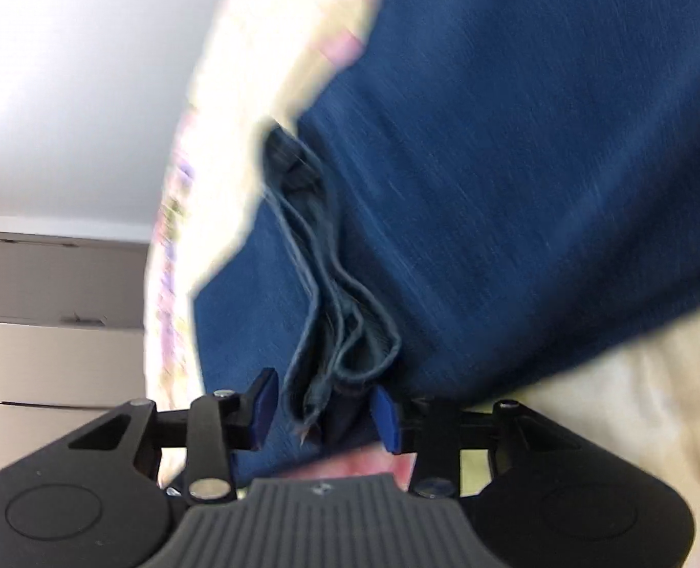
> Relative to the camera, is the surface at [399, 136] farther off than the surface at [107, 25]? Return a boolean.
False
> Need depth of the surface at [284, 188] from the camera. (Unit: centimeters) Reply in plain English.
Estimated at 17.5 centimeters.
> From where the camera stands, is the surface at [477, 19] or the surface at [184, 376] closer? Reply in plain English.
The surface at [477, 19], it seems.
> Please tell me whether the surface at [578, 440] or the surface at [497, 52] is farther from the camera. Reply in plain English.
The surface at [497, 52].
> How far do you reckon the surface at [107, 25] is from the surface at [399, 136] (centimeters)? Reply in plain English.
Best guess: 196.7 centimeters.
